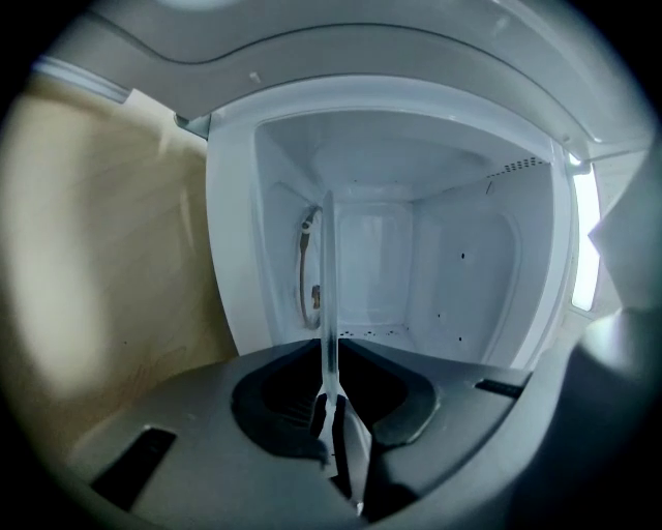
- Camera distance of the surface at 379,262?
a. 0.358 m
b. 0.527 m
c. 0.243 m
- a
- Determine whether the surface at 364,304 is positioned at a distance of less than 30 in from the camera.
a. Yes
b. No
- a
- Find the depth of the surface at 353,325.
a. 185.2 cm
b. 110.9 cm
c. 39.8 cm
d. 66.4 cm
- c
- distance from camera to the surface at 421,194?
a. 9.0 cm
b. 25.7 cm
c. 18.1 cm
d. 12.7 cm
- b
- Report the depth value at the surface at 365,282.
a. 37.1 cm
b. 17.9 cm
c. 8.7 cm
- a
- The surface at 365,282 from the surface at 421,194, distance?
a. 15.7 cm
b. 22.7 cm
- b
